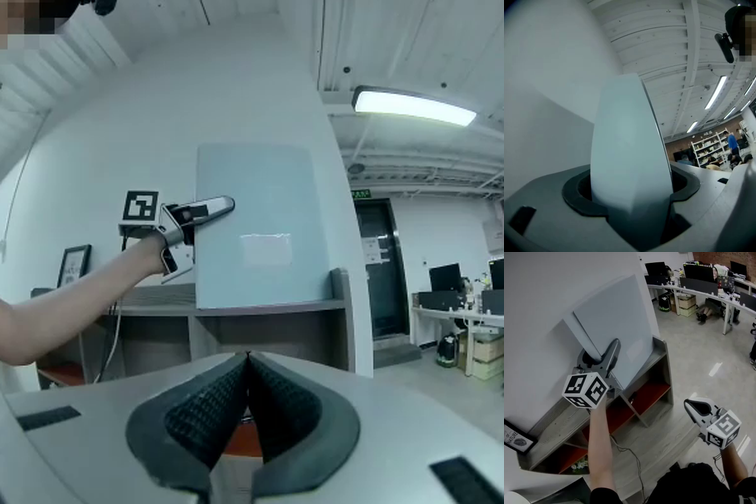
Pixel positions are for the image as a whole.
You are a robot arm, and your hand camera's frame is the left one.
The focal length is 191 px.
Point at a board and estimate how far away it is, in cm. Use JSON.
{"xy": [258, 225], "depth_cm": 33.6}
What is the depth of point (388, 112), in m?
1.02
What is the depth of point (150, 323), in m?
0.46
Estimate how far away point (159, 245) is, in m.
0.29
